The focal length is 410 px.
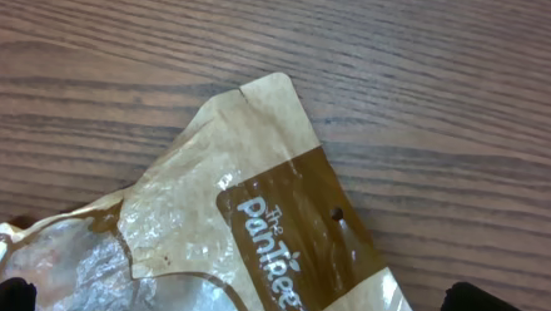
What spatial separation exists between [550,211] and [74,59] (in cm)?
26.4

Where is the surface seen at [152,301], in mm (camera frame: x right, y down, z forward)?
(-59, 70, 190)

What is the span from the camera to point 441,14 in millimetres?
213

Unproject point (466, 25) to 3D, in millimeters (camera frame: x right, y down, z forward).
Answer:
(97, -67, 213)

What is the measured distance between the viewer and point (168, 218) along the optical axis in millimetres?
185

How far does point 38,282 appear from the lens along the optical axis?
19.0 cm

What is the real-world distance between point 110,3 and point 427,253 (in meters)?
0.21

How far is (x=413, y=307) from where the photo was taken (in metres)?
0.22

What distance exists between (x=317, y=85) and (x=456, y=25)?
77mm

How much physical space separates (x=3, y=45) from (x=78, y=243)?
0.392ft

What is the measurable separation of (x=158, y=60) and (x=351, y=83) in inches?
4.04

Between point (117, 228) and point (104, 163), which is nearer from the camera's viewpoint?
point (117, 228)

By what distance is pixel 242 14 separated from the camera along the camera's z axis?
212mm

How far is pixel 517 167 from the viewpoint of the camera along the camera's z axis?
21.8 cm

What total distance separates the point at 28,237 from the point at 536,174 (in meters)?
0.26

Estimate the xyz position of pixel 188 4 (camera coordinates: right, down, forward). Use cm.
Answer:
(-4.6, -8.0, 21.1)

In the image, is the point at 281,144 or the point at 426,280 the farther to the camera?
the point at 426,280

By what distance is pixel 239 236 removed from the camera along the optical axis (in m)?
0.19

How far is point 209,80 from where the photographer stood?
21.4 centimetres

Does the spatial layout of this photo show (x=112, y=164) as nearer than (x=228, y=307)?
No

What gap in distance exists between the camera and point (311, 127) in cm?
20.9
